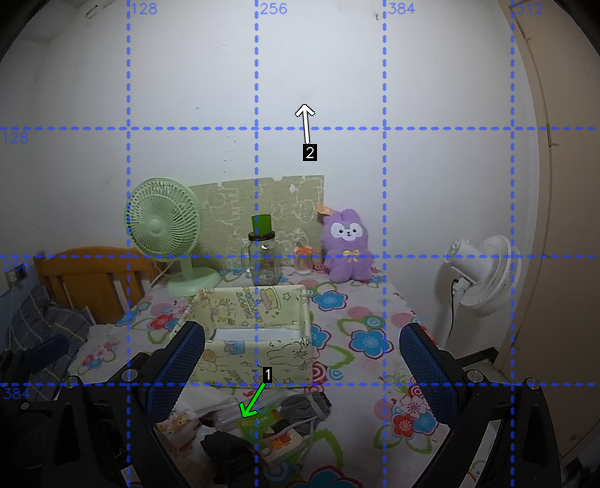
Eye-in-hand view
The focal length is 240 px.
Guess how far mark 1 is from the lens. about 23.3 cm
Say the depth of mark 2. about 64.7 cm
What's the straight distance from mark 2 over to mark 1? about 75.6 cm
